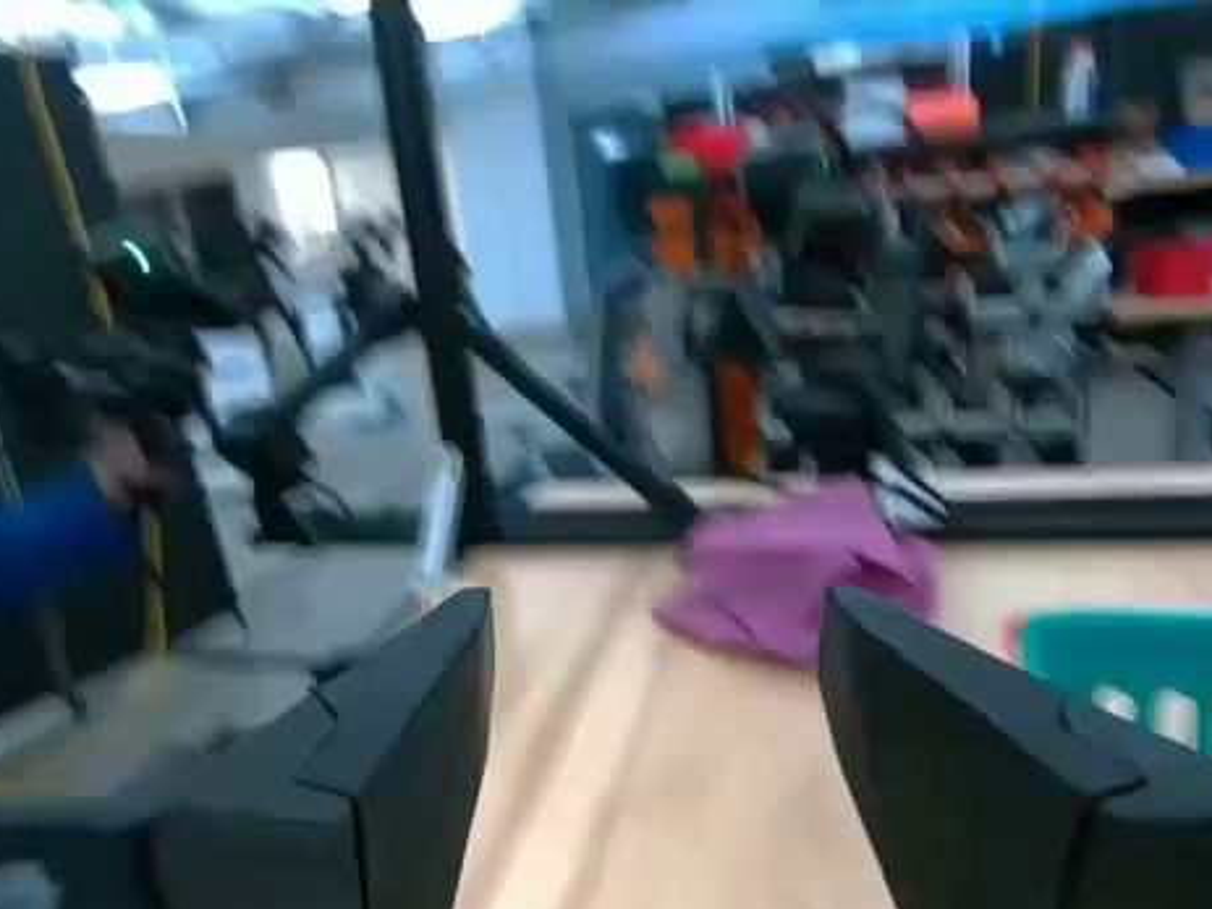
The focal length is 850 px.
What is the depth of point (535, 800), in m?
0.484
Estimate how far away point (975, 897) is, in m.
0.071
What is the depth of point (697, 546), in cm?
66.3
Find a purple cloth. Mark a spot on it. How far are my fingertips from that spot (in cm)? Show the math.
Where the fingertips would meet: pixel (652, 622), depth ~ 10.9 cm
Purple cloth: pixel (797, 548), depth ~ 60.6 cm
Forward = object depth - fingertip depth = 60.6 - 10.9 = 49.7 cm
Right of the fingertips ~ 15.2 cm
Down from the fingertips ~ 3.2 cm
Straight-line distance = sqrt(forward**2 + right**2 + down**2) = sqrt(49.7**2 + 15.2**2 + 3.2**2) = 52.1 cm
